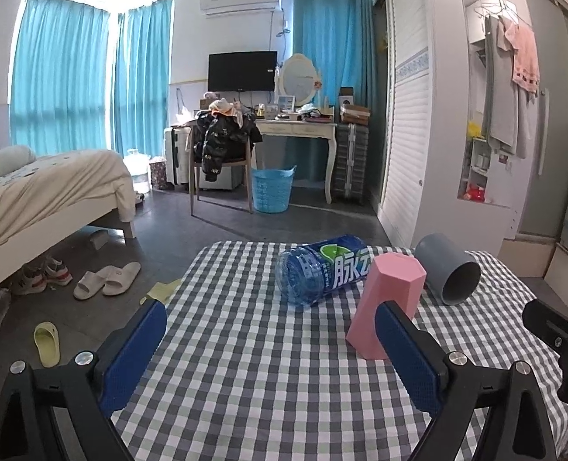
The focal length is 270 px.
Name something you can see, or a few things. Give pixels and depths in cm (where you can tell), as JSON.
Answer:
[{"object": "pink faceted cup", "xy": [387, 281], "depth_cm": 21.7}, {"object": "bed", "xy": [18, 199]}, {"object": "blue drink bottle", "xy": [324, 271], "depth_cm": 29.3}, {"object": "grey cup", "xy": [448, 274], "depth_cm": 29.6}]

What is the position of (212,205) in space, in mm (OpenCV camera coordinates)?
(-595, -207, 2180)

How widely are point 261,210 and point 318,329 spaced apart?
185.2 centimetres

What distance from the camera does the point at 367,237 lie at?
1.78 m

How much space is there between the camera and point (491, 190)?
1.09 m

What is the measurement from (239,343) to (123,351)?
0.665ft

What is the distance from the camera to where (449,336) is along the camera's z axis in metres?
0.26

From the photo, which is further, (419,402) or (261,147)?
(261,147)

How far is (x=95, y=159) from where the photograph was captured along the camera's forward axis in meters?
1.15

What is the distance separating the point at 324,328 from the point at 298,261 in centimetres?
8.2

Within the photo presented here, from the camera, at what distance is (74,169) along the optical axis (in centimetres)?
100.9

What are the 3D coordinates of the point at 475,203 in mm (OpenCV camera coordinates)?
(970, -130, 1101)

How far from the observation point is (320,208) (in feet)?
7.40

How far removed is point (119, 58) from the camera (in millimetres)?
2522

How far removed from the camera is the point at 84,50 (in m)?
1.99

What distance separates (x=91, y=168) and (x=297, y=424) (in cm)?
147.5

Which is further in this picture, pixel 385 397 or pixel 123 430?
pixel 385 397

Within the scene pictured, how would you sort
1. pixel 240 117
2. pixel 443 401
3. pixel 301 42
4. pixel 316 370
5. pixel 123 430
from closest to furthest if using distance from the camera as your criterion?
pixel 443 401 → pixel 123 430 → pixel 316 370 → pixel 240 117 → pixel 301 42
